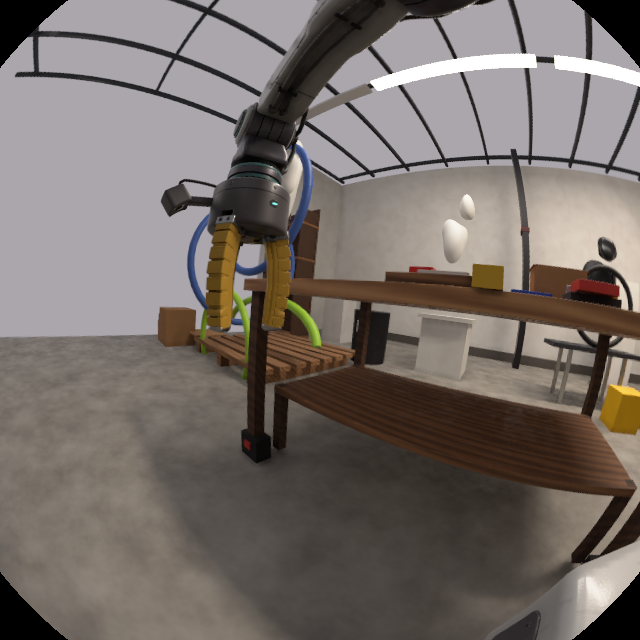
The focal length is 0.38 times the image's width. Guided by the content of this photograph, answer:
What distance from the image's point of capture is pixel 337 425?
1.482 metres

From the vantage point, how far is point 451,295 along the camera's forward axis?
19.02 inches

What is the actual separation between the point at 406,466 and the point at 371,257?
5.411m

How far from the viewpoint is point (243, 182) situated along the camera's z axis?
201 mm

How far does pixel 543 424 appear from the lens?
2.196ft

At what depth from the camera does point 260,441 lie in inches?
39.71

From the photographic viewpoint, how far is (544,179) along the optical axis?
2.948m

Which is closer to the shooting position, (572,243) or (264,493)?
(264,493)

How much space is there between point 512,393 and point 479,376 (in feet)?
2.316

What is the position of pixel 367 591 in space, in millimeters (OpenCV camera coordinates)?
(136, 776, 379)

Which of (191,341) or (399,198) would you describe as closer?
(191,341)

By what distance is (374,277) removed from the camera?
19.130ft

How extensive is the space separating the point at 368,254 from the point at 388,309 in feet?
4.876

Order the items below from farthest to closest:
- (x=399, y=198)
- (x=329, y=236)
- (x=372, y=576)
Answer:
(x=329, y=236) → (x=399, y=198) → (x=372, y=576)

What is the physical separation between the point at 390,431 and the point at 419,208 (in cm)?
557.2

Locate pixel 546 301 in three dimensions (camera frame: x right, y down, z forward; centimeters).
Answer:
(45.2, -3.7, 34.1)

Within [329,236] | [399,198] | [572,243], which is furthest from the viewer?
[329,236]

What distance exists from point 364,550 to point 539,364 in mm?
4888

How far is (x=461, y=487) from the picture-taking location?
0.831 meters

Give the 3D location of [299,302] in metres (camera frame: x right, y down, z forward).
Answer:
(-0.359, -0.307, 4.287)

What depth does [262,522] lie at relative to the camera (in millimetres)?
649

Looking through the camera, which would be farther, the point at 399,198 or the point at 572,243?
the point at 399,198

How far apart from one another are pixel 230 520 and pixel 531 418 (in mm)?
1295
